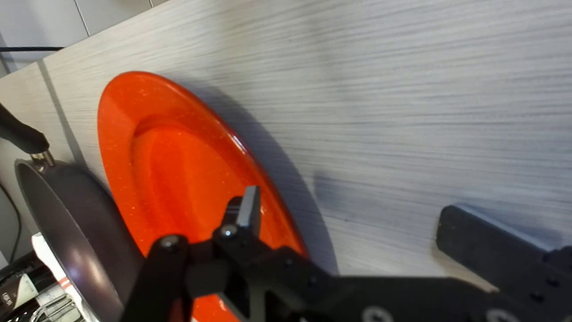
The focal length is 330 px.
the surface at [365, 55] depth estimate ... 13.7 centimeters
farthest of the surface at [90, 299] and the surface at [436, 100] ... the surface at [90, 299]
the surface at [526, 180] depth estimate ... 11.9 centimeters
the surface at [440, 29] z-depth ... 11.6 centimeters
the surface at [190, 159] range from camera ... 25.9 centimeters
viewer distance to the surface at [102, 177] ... 42.7 centimeters
